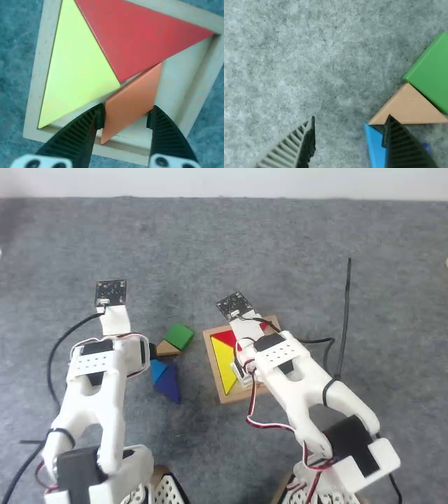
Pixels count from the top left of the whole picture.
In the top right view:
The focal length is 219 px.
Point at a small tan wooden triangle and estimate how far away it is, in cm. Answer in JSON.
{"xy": [410, 109], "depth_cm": 12.9}
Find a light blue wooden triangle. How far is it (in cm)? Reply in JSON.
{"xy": [374, 162], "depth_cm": 13.3}
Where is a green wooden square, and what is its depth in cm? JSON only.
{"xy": [446, 72], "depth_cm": 12.7}
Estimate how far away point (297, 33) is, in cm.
13.5
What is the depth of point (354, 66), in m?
0.137
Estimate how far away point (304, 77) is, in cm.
13.7
